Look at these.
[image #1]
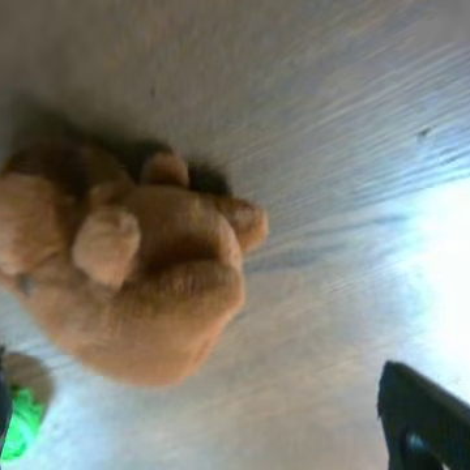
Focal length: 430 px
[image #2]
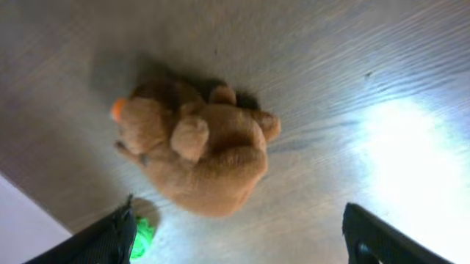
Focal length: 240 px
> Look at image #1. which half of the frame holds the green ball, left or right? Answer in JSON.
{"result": "left"}
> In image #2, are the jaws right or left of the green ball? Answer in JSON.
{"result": "right"}
